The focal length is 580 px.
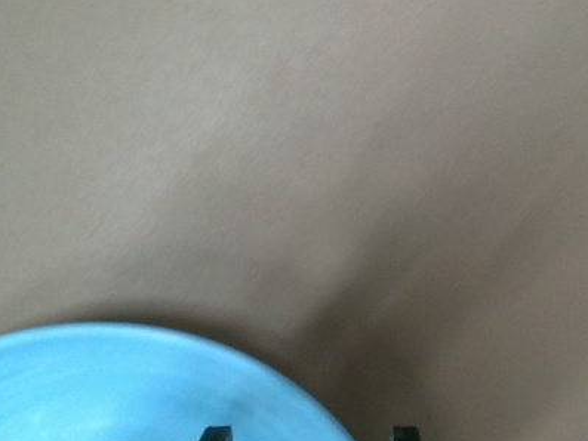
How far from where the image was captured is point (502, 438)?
8.21 inches

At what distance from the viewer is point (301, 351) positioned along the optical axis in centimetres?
20.5

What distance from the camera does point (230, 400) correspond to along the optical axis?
196 millimetres

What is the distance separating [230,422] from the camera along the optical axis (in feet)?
0.651

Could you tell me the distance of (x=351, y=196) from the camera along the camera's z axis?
0.203 m

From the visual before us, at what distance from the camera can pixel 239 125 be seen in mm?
201

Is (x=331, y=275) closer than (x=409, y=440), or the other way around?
(x=409, y=440)

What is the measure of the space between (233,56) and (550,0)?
0.378 feet

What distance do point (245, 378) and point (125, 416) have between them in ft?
0.152

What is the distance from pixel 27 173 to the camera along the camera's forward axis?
20.0 centimetres

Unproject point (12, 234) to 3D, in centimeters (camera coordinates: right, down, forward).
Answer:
(-9.4, 0.5, 20.1)

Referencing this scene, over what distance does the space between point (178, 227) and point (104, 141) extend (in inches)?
1.48

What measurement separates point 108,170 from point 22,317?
0.058m

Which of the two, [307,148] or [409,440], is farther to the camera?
[307,148]

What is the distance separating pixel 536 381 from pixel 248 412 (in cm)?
10.8

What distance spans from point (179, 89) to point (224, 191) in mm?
37

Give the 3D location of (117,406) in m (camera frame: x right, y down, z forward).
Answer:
(-0.060, 0.064, 0.200)

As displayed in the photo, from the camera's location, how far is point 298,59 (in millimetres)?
200

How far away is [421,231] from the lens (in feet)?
0.669

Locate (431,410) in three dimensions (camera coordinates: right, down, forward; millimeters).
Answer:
(51, 71, 207)
